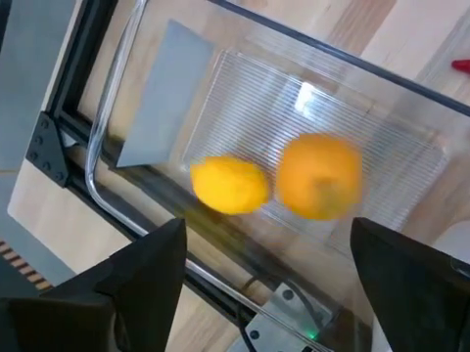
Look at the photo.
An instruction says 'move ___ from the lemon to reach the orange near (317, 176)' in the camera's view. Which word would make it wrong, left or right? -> left
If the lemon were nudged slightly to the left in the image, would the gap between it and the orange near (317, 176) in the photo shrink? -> no
